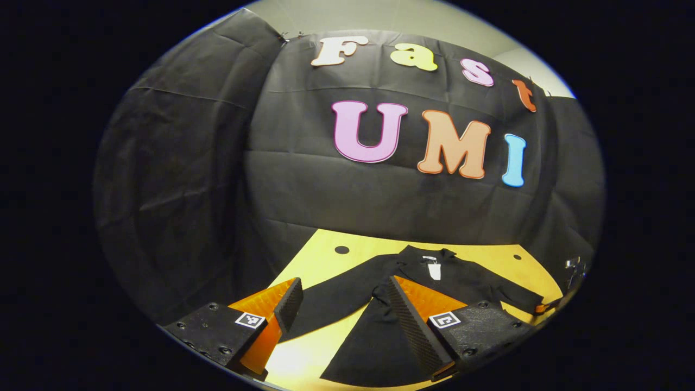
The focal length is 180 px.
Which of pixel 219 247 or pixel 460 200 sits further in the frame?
pixel 460 200

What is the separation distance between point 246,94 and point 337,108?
461mm

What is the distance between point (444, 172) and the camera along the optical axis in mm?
622

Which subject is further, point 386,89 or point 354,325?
point 386,89

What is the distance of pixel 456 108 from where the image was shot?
1.809ft

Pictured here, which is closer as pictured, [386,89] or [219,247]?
[219,247]

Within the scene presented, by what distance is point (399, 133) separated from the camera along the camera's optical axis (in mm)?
629

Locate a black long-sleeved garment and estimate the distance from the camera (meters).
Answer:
(461, 279), 0.377 meters

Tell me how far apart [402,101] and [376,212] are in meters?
0.55

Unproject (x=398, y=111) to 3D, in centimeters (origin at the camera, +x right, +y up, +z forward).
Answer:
(21.2, 40.5, 60.7)

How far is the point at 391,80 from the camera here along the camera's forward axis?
583 millimetres

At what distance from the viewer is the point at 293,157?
72.8cm

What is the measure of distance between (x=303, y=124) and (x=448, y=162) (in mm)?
660

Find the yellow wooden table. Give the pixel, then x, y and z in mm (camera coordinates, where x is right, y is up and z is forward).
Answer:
(320, 255), at (-86, -210, 516)

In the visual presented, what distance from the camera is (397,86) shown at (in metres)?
0.58

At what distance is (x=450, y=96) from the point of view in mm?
544

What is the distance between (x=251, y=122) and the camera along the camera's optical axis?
686 mm

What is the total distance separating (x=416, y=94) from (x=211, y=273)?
114.7 centimetres

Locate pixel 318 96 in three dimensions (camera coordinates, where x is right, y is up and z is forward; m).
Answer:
(-0.133, 0.533, 0.665)
